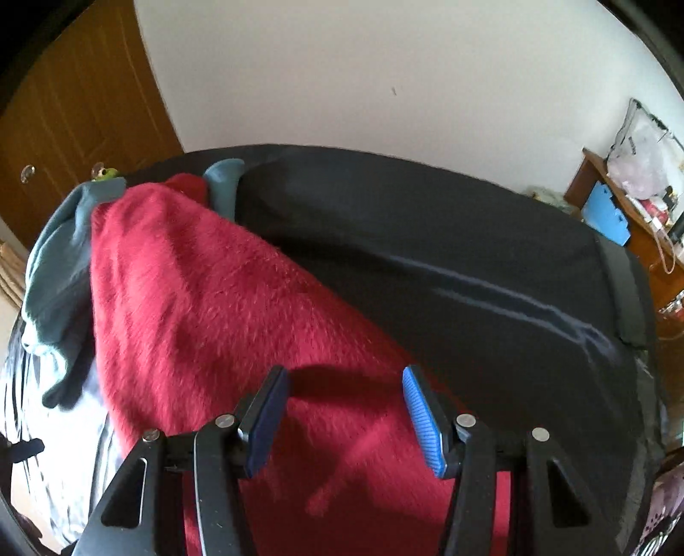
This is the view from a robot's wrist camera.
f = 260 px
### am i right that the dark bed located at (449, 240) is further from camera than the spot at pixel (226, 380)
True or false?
True.

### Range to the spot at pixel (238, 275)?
Around 134 mm.

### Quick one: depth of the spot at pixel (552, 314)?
It's 183 mm away.

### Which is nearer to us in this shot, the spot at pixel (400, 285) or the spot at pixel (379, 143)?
The closer one is the spot at pixel (400, 285).

